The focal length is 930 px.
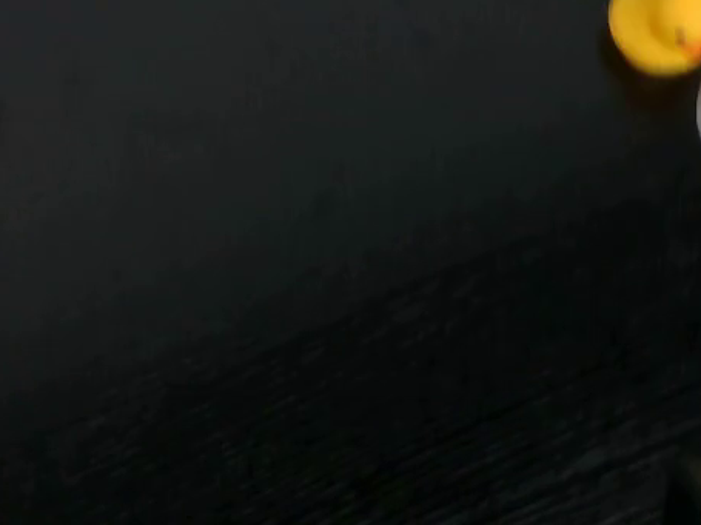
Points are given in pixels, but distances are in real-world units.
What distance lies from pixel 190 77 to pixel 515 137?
150mm

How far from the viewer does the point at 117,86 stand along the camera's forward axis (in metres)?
0.430

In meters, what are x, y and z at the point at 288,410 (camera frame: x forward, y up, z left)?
(0.376, -0.060, 0.025)

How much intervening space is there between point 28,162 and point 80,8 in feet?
0.253

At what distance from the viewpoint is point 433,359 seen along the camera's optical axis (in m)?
0.381

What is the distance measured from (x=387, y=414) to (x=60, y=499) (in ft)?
0.431

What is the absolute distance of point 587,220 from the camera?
401 mm

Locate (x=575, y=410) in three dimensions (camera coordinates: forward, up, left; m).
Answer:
(0.377, -0.060, -0.091)

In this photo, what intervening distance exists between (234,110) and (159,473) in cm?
16.5

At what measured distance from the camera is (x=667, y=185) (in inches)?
15.86

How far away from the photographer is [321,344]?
386 mm

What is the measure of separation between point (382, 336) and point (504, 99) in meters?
0.124

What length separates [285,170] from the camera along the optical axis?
0.419m

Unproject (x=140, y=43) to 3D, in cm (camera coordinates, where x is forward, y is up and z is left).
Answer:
(43.6, 10.0, 9.5)

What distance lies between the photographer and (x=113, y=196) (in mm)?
415

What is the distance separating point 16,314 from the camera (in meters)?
0.398

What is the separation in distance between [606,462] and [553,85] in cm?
16.9

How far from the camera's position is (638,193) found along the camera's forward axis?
406 mm
